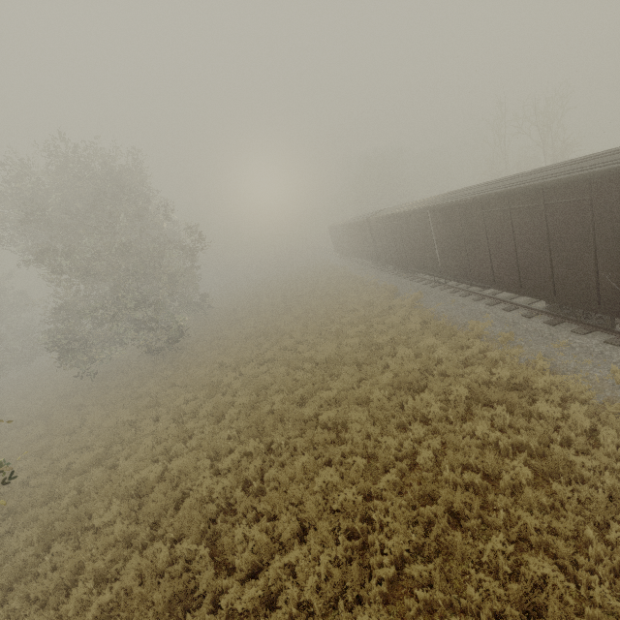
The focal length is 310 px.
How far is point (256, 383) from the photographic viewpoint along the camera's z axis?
14469 millimetres

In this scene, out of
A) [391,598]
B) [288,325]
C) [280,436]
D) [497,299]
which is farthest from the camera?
[288,325]

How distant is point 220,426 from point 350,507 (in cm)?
631

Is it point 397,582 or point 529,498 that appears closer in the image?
point 397,582

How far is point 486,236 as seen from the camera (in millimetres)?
11555

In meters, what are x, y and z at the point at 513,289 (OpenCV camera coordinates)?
(7.33, -0.75, 11.14)

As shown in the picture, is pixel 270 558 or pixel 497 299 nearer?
pixel 270 558

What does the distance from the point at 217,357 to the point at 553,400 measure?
16.7 metres

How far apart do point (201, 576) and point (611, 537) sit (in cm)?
728

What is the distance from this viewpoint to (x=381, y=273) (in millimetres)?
26859

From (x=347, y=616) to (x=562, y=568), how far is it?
3.55 meters

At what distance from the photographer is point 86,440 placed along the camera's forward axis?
1418 centimetres

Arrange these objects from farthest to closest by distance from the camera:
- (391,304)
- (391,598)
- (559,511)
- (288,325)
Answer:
(288,325) > (391,304) > (559,511) > (391,598)

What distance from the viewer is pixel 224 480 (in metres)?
8.51

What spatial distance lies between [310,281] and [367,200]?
24725mm

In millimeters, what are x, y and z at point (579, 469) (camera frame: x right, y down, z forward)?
(5290, 3125, 6078)

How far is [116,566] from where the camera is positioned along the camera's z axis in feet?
24.0

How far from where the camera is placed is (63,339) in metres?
20.0

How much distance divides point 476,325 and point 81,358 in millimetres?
23102

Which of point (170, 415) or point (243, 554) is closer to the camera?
point (243, 554)

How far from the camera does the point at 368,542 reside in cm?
616

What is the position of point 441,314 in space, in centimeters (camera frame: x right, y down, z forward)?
(641, 21, 1515)
